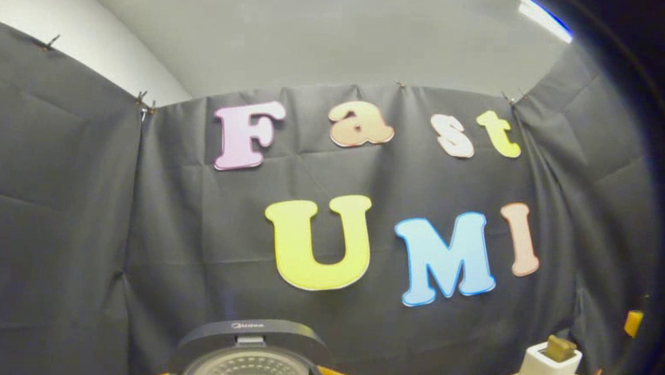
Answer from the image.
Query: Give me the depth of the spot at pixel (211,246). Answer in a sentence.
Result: From the lens, the spot at pixel (211,246) is about 0.828 m away.
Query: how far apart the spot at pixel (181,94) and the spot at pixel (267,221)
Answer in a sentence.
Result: From the spot at pixel (181,94) to the spot at pixel (267,221) it is 2.647 m.
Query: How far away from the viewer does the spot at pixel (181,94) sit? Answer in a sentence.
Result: In this image, the depth of the spot at pixel (181,94) is roughly 2.651 m.
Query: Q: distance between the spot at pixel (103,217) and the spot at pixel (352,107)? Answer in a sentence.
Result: Measured point to point, the spot at pixel (103,217) and the spot at pixel (352,107) are 1.131 m apart.
